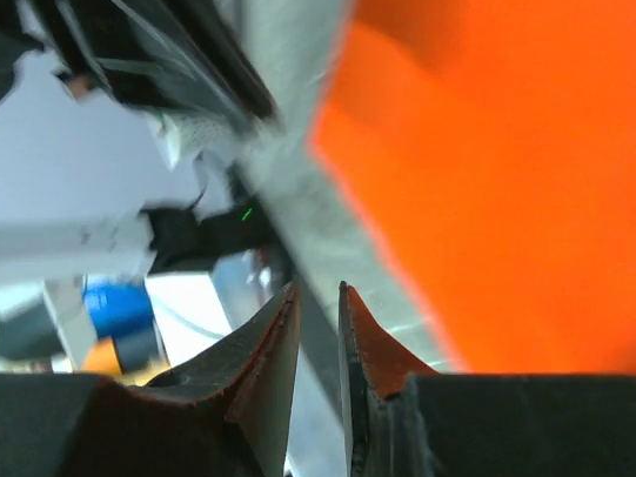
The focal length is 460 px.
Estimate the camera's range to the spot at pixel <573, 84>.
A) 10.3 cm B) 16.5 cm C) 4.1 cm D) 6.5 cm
B) 16.5 cm
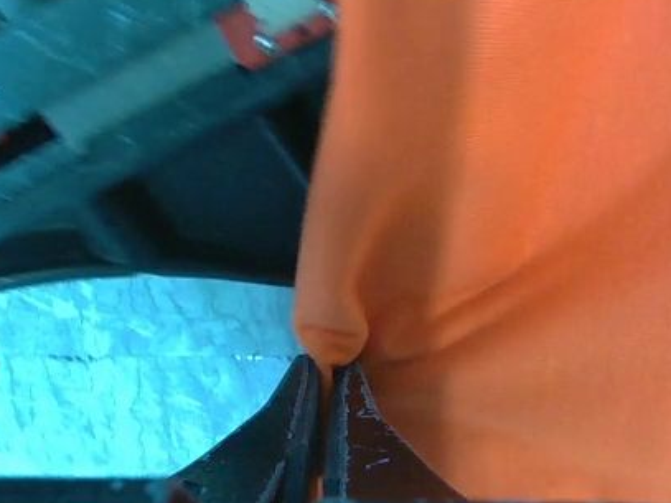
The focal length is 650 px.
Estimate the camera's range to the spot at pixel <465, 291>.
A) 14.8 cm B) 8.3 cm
A) 14.8 cm
